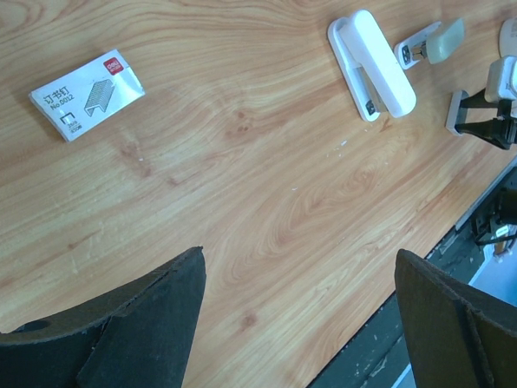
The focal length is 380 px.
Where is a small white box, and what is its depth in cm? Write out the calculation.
Pixel: (94, 90)
Endpoints: (48, 118), (129, 66)
Size in pixels = sqrt((129 - 48)**2 + (118 - 66)**2) = 96 px
Actual size ~ 5.4 cm
Depth = focal length * actual size / size in pixels = 380 * 5.4 / 96 = 21.4 cm
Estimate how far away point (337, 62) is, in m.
0.367
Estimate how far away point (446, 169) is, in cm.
54.0
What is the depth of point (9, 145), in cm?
20.6
